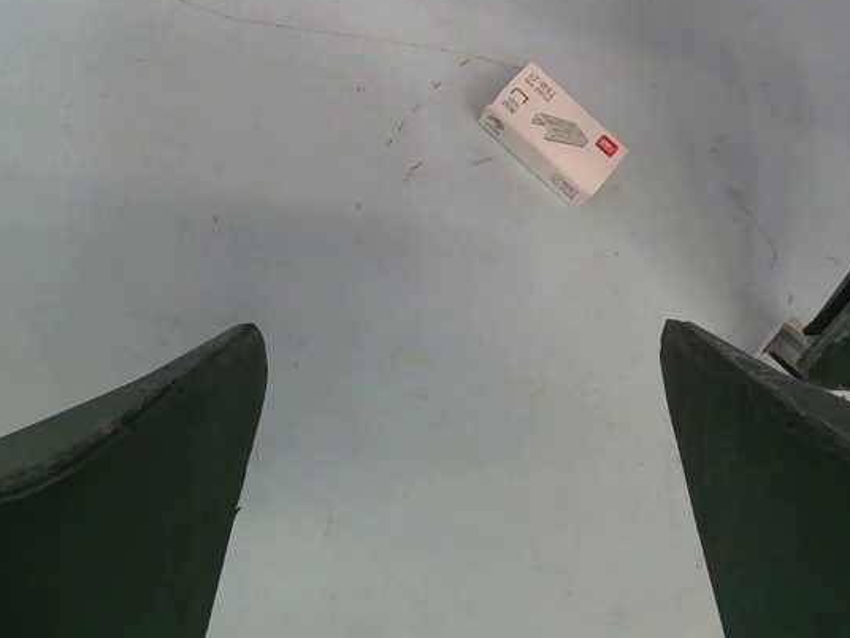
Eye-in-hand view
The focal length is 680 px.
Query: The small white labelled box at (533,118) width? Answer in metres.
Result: Maybe 0.033 m.
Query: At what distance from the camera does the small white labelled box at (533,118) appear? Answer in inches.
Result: Close to 10.6 in.
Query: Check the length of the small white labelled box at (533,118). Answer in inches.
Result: It's 2.1 in long.
